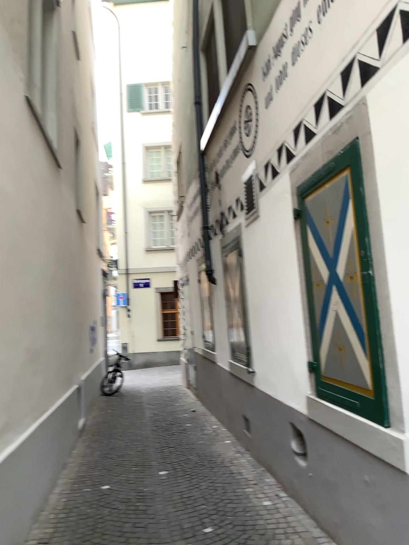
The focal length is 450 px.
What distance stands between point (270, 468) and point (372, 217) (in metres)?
2.95

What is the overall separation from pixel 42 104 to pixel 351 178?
345 cm

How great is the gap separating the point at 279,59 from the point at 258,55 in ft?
2.04

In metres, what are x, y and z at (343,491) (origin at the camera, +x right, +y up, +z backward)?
(0.84, -1.35, -2.78)

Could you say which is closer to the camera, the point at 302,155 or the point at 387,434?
the point at 387,434

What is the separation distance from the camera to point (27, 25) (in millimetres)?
4152

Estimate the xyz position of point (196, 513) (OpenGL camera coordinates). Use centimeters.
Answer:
(-8, -194, -364)

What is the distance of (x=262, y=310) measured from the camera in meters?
4.40

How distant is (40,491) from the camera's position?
3832 millimetres

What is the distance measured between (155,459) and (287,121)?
375 centimetres

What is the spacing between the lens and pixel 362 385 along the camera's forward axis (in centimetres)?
250

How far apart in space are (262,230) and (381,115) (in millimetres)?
2140

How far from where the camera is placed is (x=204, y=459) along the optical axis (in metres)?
4.93

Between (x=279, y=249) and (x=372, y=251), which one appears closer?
(x=372, y=251)

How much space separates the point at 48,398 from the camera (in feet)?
14.6

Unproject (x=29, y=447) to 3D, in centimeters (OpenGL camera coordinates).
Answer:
(-139, -140, -360)

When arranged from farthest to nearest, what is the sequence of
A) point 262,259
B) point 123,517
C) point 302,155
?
1. point 262,259
2. point 123,517
3. point 302,155

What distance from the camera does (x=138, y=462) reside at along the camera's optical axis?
16.2 feet

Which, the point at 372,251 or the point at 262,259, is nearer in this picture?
the point at 372,251

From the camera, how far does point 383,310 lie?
2.24m

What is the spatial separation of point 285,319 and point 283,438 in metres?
1.06

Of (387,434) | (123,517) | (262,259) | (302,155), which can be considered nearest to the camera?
(387,434)

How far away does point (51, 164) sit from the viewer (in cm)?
497
